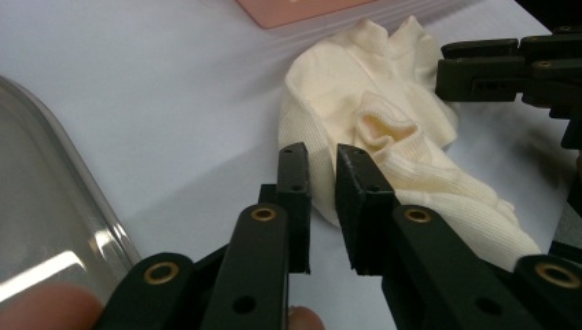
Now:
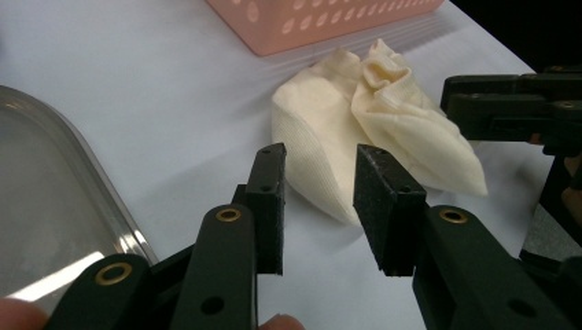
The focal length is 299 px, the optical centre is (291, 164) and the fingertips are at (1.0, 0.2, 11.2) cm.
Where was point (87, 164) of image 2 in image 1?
[62, 153]
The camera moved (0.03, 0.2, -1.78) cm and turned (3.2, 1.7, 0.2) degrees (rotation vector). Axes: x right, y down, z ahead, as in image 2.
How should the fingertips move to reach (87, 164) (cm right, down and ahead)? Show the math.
Same point in image 1: (62, 153)
Lens distortion: small
Corrected for the turn = (62, 153) rotated by (-3.2, -1.7, -0.2) degrees = (48, 170)
Parallax in x = 48 - 87 = -39 px
Pixels from centre = 48 - 291 = -243 px
Depth = (focal length * move right - pixels from centre * move ahead) / parallax = (299 * 0.03 - (-243) * (-1.78)) / (-39) = (8.97 - 432.54) / (-39) = -423.57 / (-39) = 10.9 cm
Right of the camera = (x - centre x) * depth / focal length = (87 - 291) * 10.9 / 299 = -7.4 cm
Down from the camera = (y - centre y) * depth / focal length = (164 - 164) * 10.9 / 299 = 0.0 cm
From the fingertips = (right, down, depth) - fingertips = (-7.4, 0.0, 10.9) - (1.0, 0.2, 11.2) = (-8.4, -0.2, -0.3) cm
Between the fingers? no
